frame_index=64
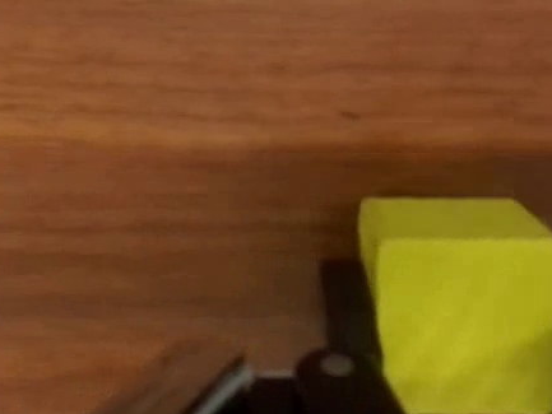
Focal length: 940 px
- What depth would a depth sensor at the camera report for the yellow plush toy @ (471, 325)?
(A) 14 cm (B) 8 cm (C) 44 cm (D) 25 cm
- (A)
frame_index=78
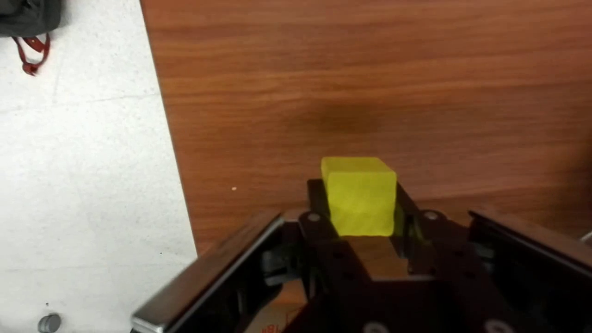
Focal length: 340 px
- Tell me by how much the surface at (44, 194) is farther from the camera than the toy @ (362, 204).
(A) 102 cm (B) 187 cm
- (A)
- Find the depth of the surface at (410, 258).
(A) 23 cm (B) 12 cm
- (B)
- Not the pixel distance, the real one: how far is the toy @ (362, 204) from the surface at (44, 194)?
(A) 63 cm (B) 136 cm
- (B)
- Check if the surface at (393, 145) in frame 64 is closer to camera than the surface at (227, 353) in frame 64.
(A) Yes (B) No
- (B)
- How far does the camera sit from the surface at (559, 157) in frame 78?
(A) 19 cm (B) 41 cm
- (A)
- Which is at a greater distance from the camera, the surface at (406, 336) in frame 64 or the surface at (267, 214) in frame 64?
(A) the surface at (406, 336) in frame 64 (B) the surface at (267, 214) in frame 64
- (B)
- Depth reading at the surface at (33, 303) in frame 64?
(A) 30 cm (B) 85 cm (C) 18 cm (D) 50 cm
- (C)
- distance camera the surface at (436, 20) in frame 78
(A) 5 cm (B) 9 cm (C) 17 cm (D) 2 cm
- (C)
